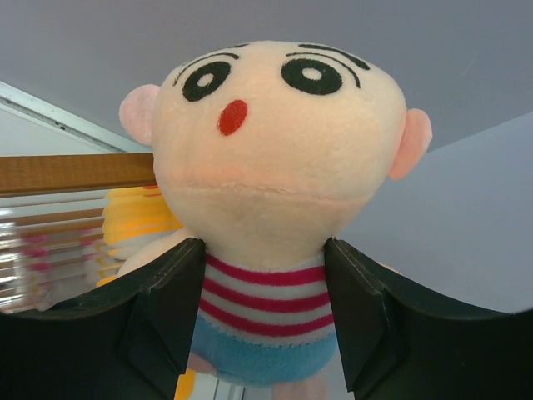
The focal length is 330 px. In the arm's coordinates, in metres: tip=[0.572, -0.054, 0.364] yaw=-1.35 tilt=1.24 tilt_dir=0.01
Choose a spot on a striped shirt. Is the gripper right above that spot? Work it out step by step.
Striped shirt: pixel (258, 307)
Spot straight below the gripper: (258, 240)
Gap right in the picture ≈ -0.006 m
Gap up in the picture ≈ -0.029 m
Picture right, in the arm's axes = (cos(yaw), sin(yaw)) = (cos(-1.35), sin(-1.35)) = (0.219, -0.976)
Picture up, in the arm's axes = (-sin(yaw), cos(yaw)) = (0.976, 0.219)
Move = gap right × picture right + gap up × picture up = -0.006 × (0.219, -0.976) + (-0.029) × (0.976, 0.219) = (-0.030, 0.000) m
Goal = tip + move = (0.572, -0.054) + (-0.030, 0.000) = (0.542, -0.054) m
Distance to move = √((-0.030)² + 0.000²) = 0.030 m
Lined up (within 0.02 m)? 0.030 ≥ 0.02, so no
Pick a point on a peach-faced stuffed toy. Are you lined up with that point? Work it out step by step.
Peach-faced stuffed toy: pixel (275, 137)
Spot straight below the gripper: (258, 240)
Gap right in the picture ≈ -0.024 m (as if seen from straight overhead; perspective puts the point's pixel right of the landing spot)
Gap up in the picture ≈ 0.021 m
Picture right, in the arm's axes = (cos(yaw), sin(yaw)) = (cos(-1.35), sin(-1.35)) = (0.219, -0.976)
Picture up, in the arm's axes = (-sin(yaw), cos(yaw)) = (0.976, 0.219)
Move = gap right × picture right + gap up × picture up = -0.024 × (0.219, -0.976) + 0.021 × (0.976, 0.219) = (0.015, 0.028) m
Goal = tip + move = (0.572, -0.054) + (0.015, 0.028) = (0.587, -0.026) m
Distance to move = √(0.015² + 0.028²) = 0.032 m
Lined up (within 0.02 m)? 0.032 ≥ 0.02, so no
